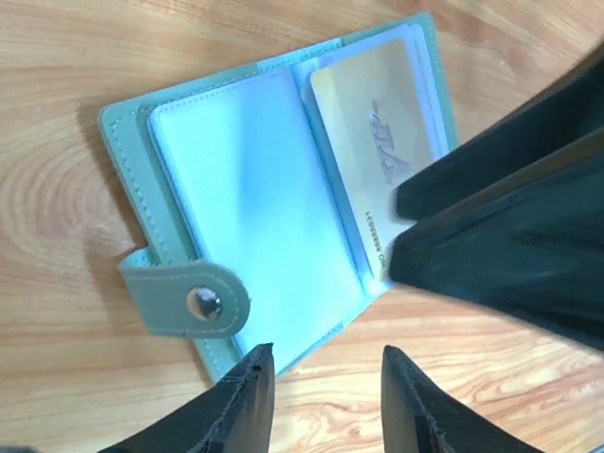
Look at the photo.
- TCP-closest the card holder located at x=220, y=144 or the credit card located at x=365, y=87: card holder
